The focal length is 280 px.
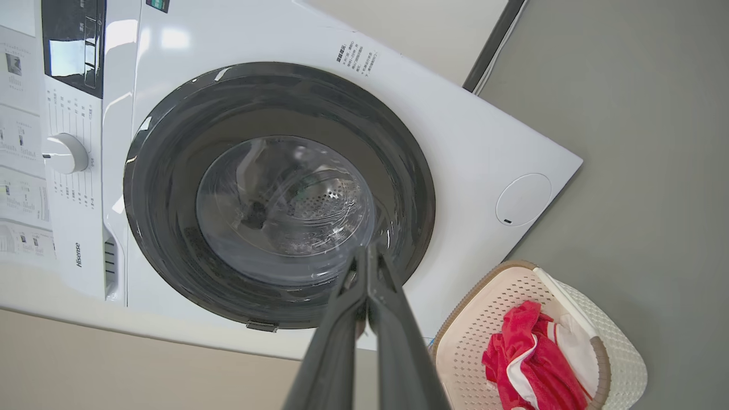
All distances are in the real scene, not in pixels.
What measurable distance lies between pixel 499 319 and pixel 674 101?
478mm

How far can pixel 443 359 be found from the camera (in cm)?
57.6

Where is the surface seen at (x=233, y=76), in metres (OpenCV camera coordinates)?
(-0.174, -0.199, 0.363)

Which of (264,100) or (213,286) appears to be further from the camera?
(213,286)

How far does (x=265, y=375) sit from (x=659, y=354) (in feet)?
5.66

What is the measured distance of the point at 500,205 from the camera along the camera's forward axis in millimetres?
571

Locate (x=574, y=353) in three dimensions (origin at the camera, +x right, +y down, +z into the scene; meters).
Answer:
(0.326, 0.198, 0.427)

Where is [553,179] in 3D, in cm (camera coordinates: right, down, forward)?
(37.8, -9.8, 55.7)

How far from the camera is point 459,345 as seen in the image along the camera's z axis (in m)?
0.59

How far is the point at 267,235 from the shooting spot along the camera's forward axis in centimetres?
56.7

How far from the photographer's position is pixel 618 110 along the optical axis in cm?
51.4

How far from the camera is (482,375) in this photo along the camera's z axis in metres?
0.59

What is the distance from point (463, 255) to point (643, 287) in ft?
0.98

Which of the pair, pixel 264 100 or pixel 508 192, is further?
pixel 508 192

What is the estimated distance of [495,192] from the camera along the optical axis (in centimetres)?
55.2

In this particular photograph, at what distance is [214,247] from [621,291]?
702 millimetres

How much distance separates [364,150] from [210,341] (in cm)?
160.1

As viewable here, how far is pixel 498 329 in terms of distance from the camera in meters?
0.58

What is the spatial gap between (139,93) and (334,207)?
0.34 m

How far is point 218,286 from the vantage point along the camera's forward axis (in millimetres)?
549
